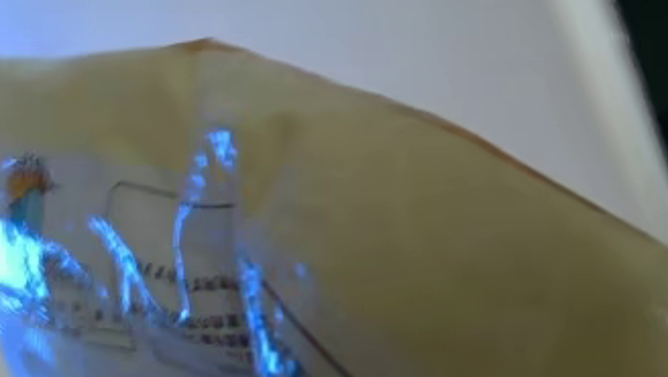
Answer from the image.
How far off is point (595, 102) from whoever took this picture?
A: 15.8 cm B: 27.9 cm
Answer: B: 27.9 cm
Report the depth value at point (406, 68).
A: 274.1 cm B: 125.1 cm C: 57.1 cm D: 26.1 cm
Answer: D: 26.1 cm
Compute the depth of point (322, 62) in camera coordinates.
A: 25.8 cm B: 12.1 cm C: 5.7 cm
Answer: A: 25.8 cm
